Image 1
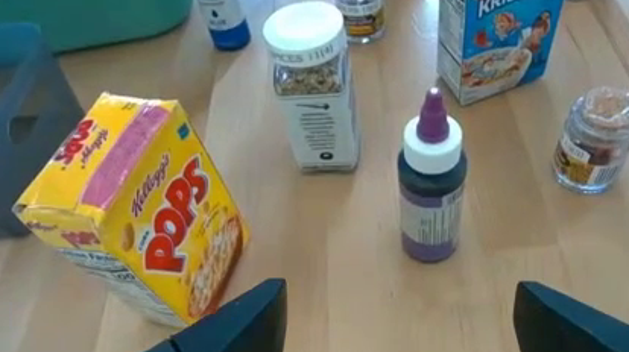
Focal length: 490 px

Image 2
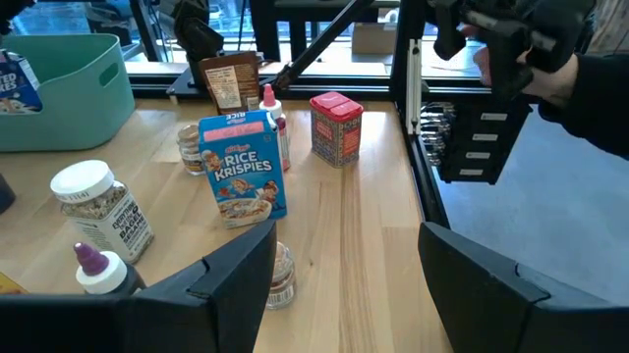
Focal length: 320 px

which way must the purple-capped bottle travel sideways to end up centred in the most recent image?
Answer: right
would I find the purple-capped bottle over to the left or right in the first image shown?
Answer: right
